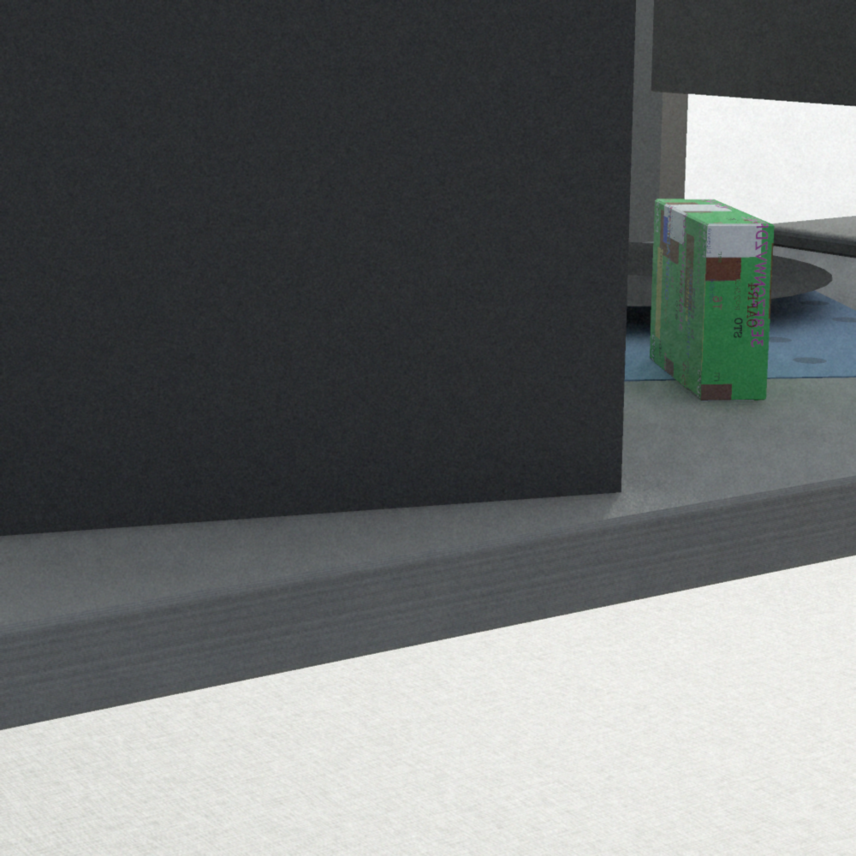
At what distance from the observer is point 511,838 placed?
6.839ft

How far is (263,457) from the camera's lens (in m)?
0.640

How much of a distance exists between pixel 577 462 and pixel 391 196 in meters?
0.110

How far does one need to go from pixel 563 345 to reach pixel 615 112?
0.250ft

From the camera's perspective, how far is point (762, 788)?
2.217 metres

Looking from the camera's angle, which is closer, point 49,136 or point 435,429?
point 49,136

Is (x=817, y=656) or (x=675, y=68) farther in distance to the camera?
(x=817, y=656)

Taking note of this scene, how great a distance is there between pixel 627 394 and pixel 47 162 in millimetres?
316

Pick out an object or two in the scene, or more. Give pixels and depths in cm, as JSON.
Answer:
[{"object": "box", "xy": [711, 298], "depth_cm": 81.6}]

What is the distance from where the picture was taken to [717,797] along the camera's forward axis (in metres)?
2.193

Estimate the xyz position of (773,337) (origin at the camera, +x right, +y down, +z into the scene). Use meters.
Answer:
(0.165, -0.043, 0.972)

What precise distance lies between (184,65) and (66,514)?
0.463 ft

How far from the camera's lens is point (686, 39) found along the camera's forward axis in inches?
57.32

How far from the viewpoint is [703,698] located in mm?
2493

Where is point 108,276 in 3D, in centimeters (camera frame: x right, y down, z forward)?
(-9.6, -4.5, 61.4)

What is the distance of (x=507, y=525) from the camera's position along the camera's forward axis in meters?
0.641

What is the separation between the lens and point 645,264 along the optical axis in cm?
115.0

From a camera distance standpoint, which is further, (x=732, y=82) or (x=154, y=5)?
(x=732, y=82)
